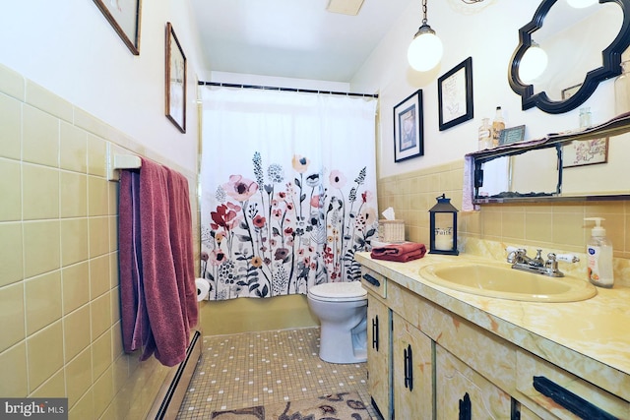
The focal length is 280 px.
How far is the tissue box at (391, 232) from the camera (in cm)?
187.8
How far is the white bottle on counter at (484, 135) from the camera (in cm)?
127.4
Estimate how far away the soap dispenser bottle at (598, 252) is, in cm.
85.1
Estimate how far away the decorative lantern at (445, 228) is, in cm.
148.7
